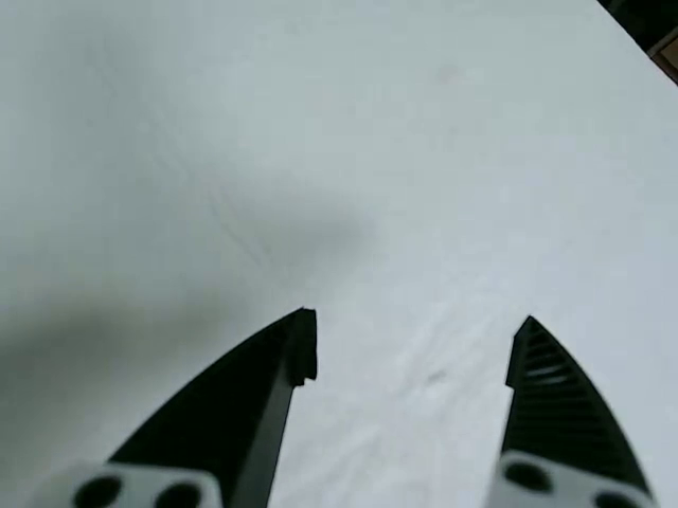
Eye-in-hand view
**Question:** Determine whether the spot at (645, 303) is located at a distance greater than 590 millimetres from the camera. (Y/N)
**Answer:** N

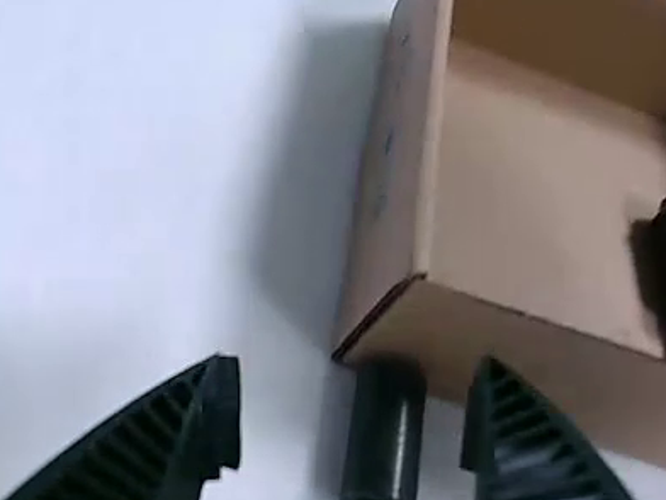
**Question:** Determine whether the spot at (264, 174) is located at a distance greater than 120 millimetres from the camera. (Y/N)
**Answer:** Y

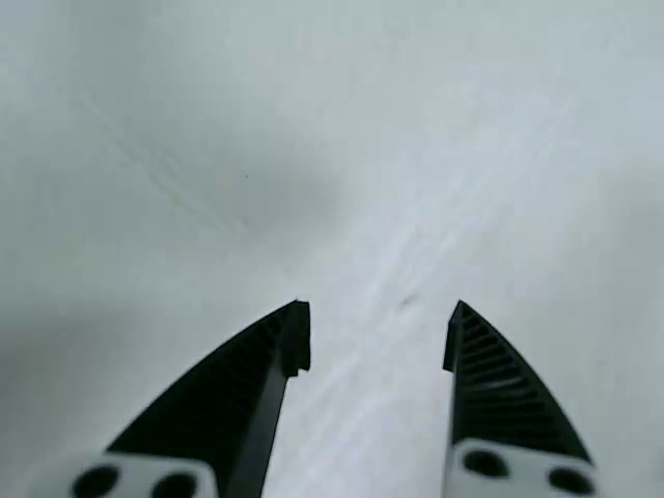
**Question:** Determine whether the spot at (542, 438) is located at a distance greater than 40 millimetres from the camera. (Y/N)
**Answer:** Y

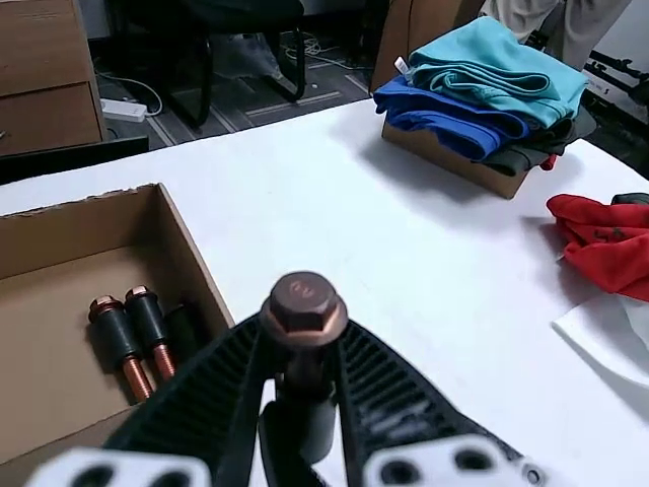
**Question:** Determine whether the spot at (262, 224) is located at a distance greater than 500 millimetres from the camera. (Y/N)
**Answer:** N

